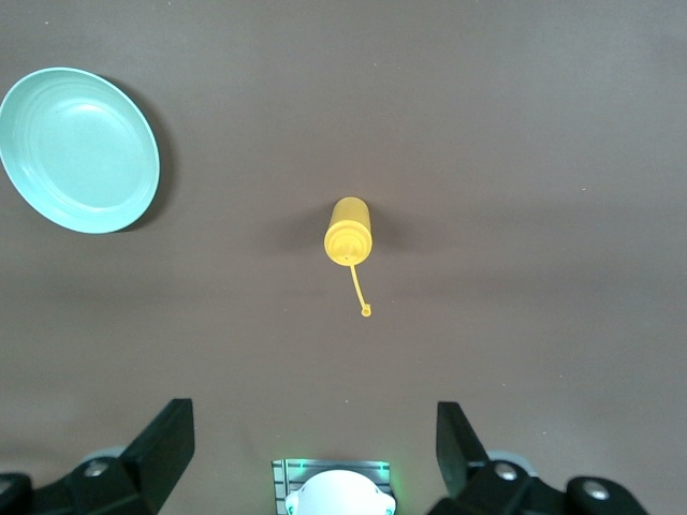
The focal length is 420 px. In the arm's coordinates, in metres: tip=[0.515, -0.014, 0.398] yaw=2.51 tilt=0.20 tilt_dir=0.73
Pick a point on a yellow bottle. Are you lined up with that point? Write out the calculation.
Yellow bottle: at (349, 233)
Spot straight below the gripper: (343, 239)
Error right in the image ≈ 0.006 m
Error up in the image ≈ 0.006 m
Image right, in the arm's axes = (cos(yaw), sin(yaw)) = (cos(2.51), sin(2.51)) = (-0.807, 0.590)
Image up, in the arm's axes = (-sin(yaw), cos(yaw)) = (-0.590, -0.807)
Move = error right × image right + error up × image up = 0.006 × (-0.807, 0.590) + 0.006 × (-0.590, -0.807) = (-0.008, -0.001) m
Target = tip + move = (0.515, -0.014) + (-0.008, -0.001) = (0.507, -0.015) m
Distance to move = √((-0.008)² + (-0.001)²) = 0.008 m
Lined up (within 0.02 m)? 0.008 < 0.02, so yes
